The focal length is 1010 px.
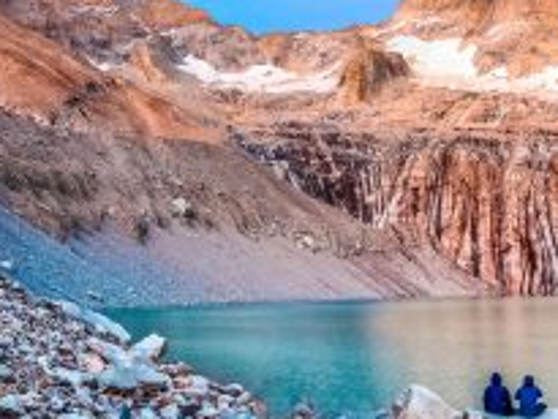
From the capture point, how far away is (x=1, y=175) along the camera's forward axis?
225ft

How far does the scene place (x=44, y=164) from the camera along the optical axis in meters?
75.4

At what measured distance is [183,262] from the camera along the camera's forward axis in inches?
2990

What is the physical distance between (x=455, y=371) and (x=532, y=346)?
888cm

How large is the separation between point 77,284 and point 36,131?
2472 centimetres

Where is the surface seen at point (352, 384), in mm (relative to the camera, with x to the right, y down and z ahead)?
(1932, 4540, 26227)

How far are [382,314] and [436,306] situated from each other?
1575 centimetres

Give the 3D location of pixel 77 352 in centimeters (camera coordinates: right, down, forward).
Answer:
(-340, 247, 1838)

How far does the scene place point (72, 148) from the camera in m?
82.3

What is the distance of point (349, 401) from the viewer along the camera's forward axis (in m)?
23.3

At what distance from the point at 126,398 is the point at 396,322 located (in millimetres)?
37368

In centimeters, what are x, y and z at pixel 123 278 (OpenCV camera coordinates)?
(-963, 442, 6726)

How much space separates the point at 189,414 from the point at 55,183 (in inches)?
2334

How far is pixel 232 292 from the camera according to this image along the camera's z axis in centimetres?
7568

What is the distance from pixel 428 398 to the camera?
1430 centimetres

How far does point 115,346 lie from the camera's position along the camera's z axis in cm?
2157

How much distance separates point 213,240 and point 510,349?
48.4 metres

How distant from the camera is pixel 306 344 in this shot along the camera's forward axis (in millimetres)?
38195
